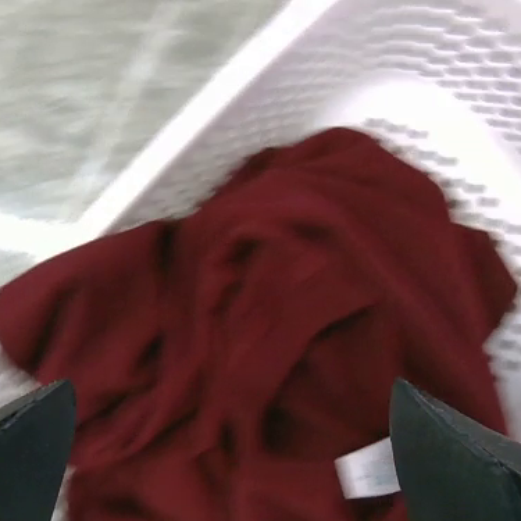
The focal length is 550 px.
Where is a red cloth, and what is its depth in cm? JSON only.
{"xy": [232, 342], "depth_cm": 21.8}
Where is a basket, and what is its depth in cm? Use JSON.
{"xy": [517, 96], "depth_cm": 25.6}
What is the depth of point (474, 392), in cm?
21.5
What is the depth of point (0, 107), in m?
0.312
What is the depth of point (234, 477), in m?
0.247
